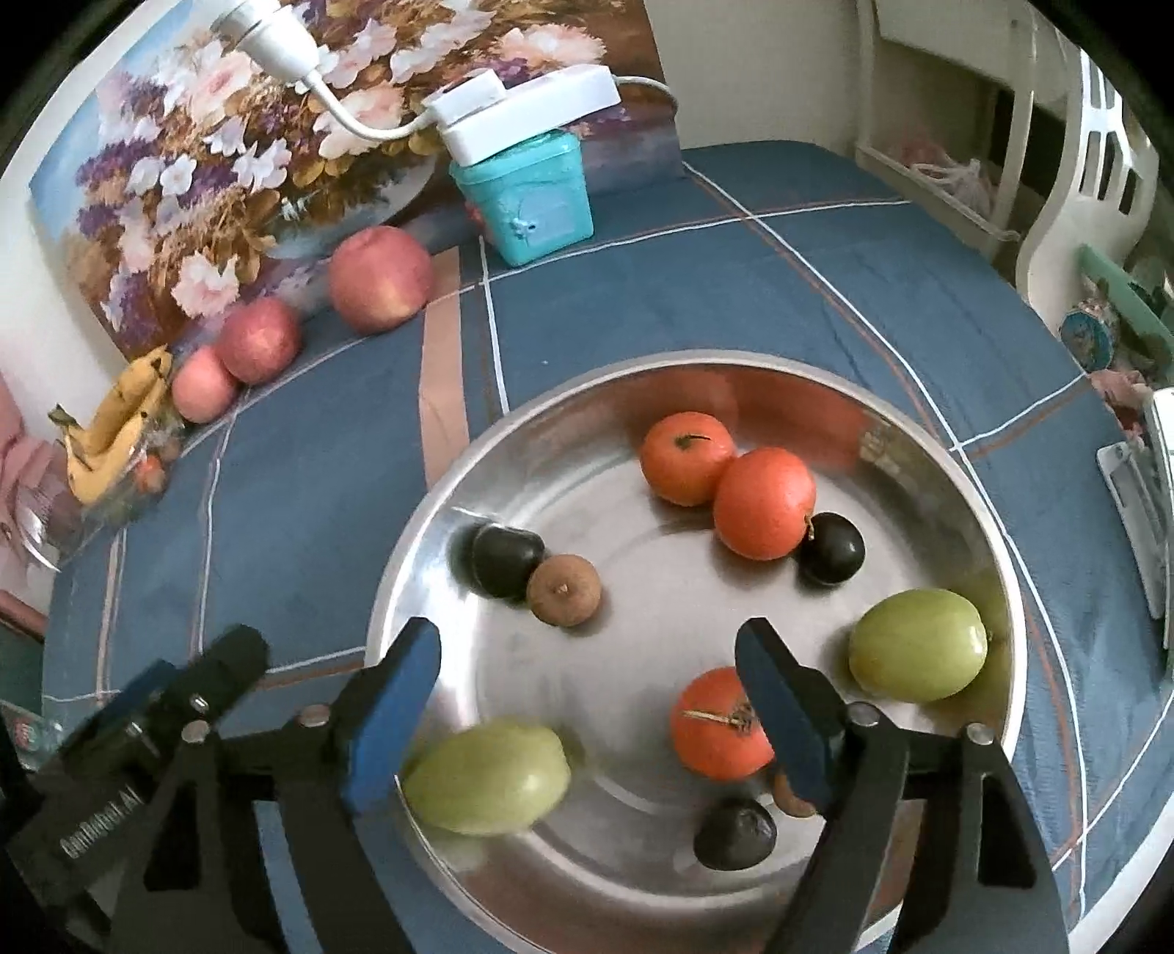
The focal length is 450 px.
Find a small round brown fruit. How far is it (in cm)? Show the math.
Location: (564, 591)
Opposite edges: (526, 590), (602, 590)
Span in pixels = 602 - 526 = 76 px
Real span: about 2.6 cm
Distance from the camera = focal length * real span / span in pixels = 450 * 2.6 / 76 = 15.4 cm
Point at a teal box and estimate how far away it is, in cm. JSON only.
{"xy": [527, 194], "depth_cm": 23.3}
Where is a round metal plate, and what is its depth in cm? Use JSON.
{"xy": [609, 875], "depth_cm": 11.6}
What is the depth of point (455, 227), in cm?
30.8
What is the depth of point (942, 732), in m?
0.105
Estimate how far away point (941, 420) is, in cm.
16.3
